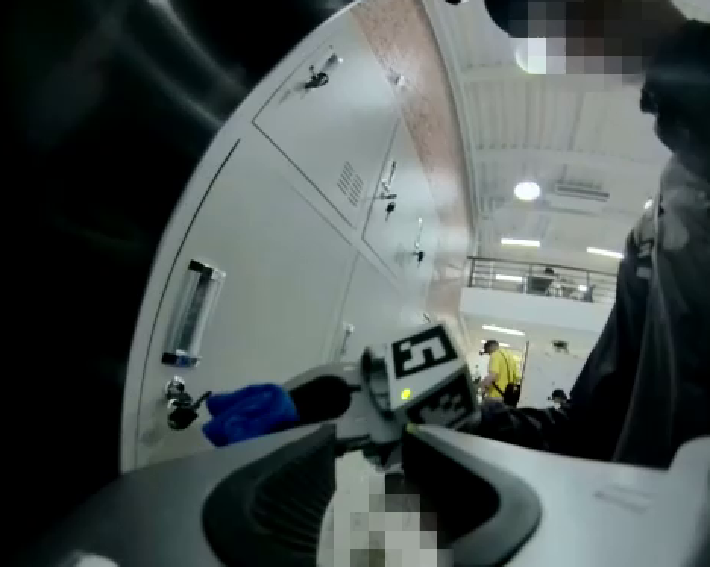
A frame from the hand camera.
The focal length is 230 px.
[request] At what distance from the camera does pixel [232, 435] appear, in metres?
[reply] 0.141 m
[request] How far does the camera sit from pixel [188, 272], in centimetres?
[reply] 20.3 cm
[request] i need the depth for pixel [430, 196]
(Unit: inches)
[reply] 32.7 in
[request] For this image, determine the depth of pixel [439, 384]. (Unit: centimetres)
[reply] 13.8 cm
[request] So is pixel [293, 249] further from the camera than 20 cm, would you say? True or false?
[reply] True
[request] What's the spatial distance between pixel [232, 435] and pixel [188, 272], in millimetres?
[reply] 158 mm
